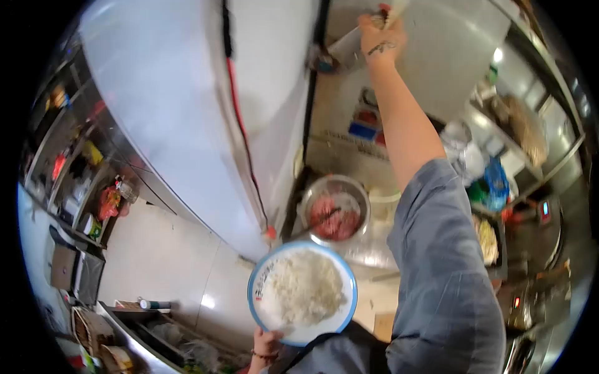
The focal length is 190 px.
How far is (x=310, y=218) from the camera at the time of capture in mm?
702

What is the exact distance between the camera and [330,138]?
0.586 metres

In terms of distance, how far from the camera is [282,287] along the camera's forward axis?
385mm

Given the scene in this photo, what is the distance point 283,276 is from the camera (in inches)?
16.04

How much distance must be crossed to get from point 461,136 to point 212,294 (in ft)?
6.473

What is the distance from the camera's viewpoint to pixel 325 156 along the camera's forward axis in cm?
68.3

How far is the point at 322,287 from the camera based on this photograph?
1.270 ft

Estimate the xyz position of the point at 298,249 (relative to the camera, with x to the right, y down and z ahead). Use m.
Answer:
(-0.032, 0.126, 0.450)

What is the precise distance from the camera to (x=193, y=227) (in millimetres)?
1504

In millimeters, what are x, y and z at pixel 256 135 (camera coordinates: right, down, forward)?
(-75, -83, 243)

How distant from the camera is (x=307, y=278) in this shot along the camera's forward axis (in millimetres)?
378

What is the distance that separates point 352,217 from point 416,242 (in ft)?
1.665

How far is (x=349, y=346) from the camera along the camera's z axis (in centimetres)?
22.2

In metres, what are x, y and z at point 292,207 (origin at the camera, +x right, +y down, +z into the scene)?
(-0.087, 0.047, 0.866)
